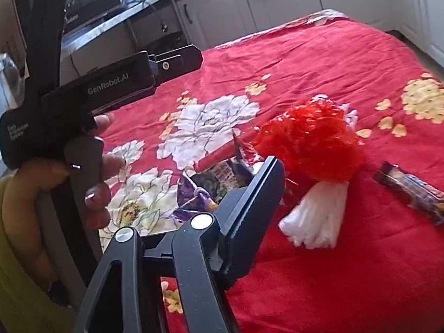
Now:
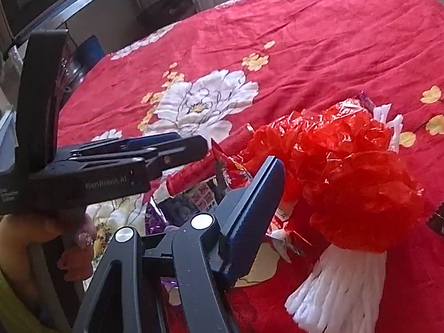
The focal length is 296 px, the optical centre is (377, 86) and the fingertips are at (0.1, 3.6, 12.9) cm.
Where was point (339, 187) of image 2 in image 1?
[314, 137]
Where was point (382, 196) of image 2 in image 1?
[337, 139]
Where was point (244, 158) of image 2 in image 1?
[253, 144]
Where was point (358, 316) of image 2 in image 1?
[325, 227]
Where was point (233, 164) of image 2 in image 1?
[246, 146]
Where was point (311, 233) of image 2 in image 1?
[297, 174]
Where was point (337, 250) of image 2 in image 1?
[313, 186]
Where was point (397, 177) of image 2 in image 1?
[346, 132]
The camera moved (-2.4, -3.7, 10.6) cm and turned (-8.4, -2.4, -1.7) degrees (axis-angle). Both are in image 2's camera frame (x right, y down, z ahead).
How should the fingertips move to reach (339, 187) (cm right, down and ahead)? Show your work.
Same point in image 1: (314, 137)
Lens distortion: small
With the camera's turn undone = (314, 137) rotated by (8.4, 2.4, 1.7) degrees = (327, 91)
Shift in y = 91 - 187 = -96 px
Pixels from centre = 91 - 86 = 5 px
Depth = (focal length * move down - pixels from centre * move ahead) / shift = (296 * (-3.7) - 5 * 10.6) / (-96) = (-1095.2 - 53) / (-96) = -1148.2 / (-96) = 12.0 cm
Right of the camera ≈ -1.6 cm
Down from the camera ≈ 4.3 cm
Offset = (right, down, depth) - fingertips = (-1.6, 4.3, 12.0) - (0.1, 3.6, 12.9) = (-1.7, 0.7, -0.9) cm
Between the fingers? yes
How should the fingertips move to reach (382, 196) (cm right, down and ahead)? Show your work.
Same point in image 1: (337, 139)
Lens distortion: small
With the camera's turn undone = (337, 139) rotated by (8.4, 2.4, 1.7) degrees = (349, 94)
Shift in y = 94 - 196 = -102 px
Pixels from centre = 94 - 86 = 8 px
Depth = (focal length * move down - pixels from centre * move ahead) / shift = (296 * (-3.7) - 8 * 10.6) / (-102) = (-1095.2 - 84.8) / (-102) = -1180 / (-102) = 11.6 cm
Right of the camera ≈ 0.2 cm
Down from the camera ≈ 4.5 cm
Offset = (right, down, depth) - fingertips = (0.2, 4.5, 11.6) - (0.1, 3.6, 12.9) = (0.1, 0.9, -1.3) cm
Between the fingers? yes
